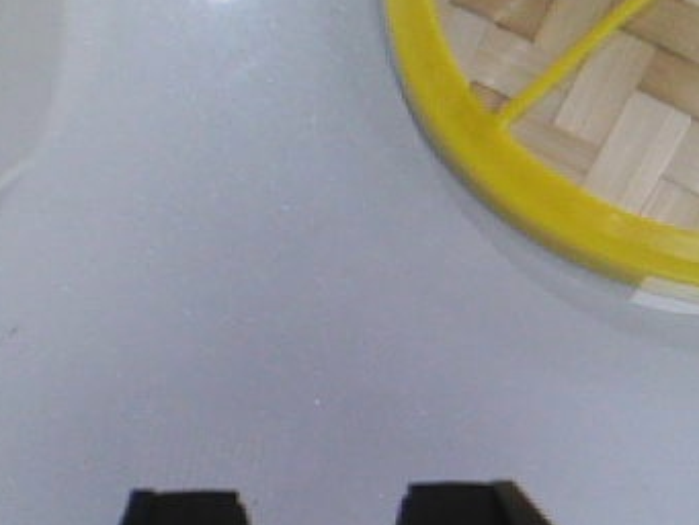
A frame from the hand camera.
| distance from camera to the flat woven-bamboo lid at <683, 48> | 11.1 inches |
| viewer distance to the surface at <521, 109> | 11.4 inches |
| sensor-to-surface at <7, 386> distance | 11.9 inches |
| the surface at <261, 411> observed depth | 11.7 inches |
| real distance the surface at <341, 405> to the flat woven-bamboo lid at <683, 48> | 5.4 inches |
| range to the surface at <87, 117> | 12.9 inches |
